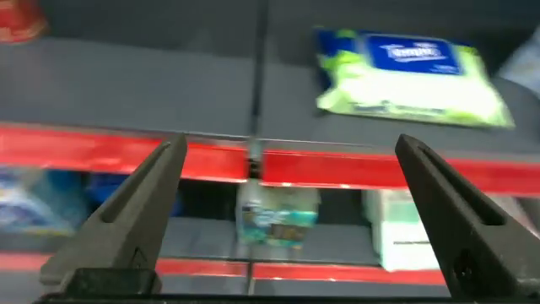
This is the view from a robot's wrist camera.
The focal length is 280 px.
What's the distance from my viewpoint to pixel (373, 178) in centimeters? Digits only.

28.5

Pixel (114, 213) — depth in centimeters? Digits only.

8.1

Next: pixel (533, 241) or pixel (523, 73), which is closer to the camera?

pixel (533, 241)

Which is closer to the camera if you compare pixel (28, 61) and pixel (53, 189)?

pixel (28, 61)

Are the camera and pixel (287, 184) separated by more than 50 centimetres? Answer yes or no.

no

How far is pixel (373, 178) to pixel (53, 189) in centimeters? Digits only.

59.9

